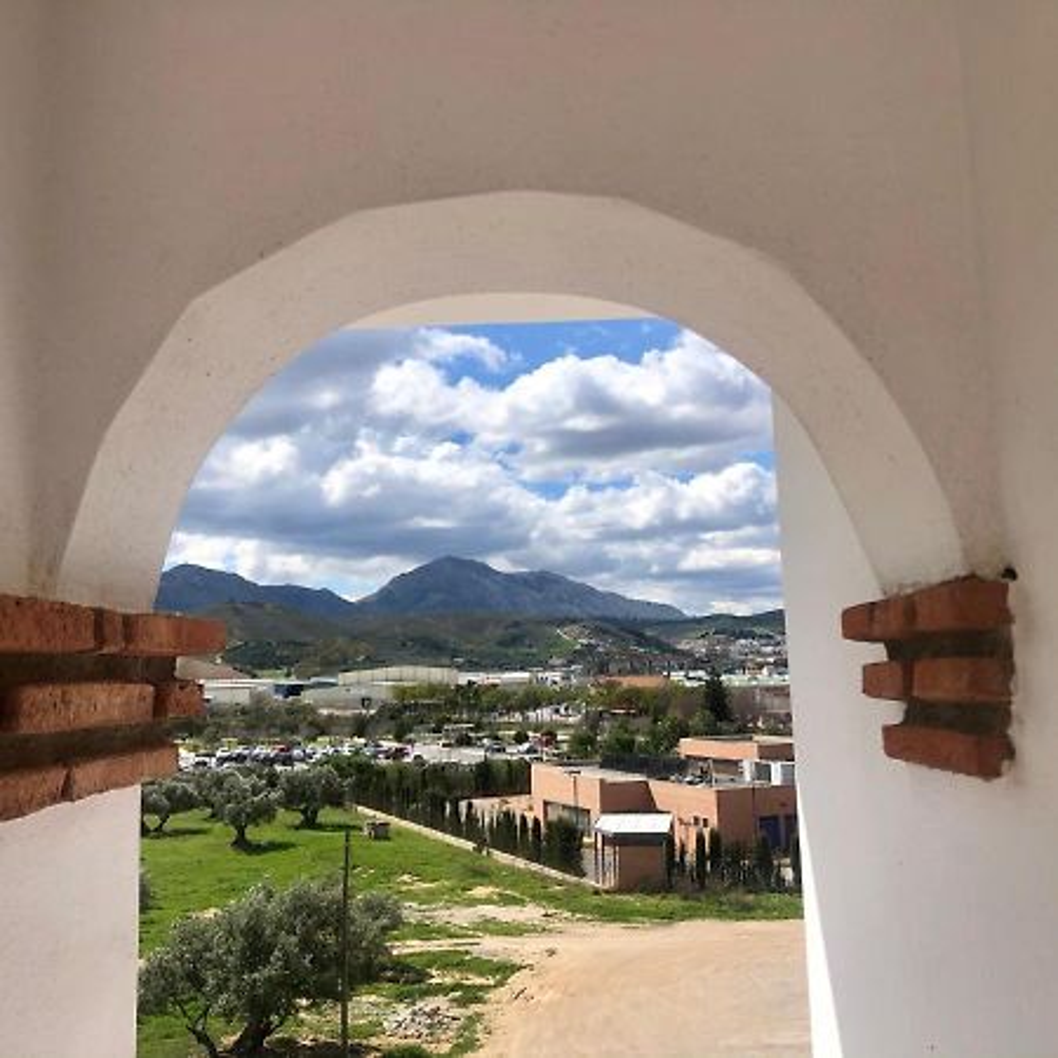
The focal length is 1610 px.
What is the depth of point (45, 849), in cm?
253.7
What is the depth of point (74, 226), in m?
2.563
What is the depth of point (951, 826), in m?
2.530
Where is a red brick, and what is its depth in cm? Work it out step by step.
Position in the image: (948, 748)
Opposite edges: (882, 739), (1009, 758)
Span in the image = sqrt((1009 - 882)^2 + (758 - 739)^2) = 128 px
Actual span ≈ 19.9 cm
Depth = focal length * actual span / span in the image = 1610 * 19.9 / 128 = 250.3 cm
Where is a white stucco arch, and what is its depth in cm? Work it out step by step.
Position in the image: (461, 290)
Opposite edges: (137, 382), (856, 353)
Span in the image = sqrt((856 - 137)^2 + (382 - 353)^2) = 720 px
Actual span ≈ 116.1 cm
Depth = focal length * actual span / span in the image = 1610 * 116.1 / 720 = 259.6 cm
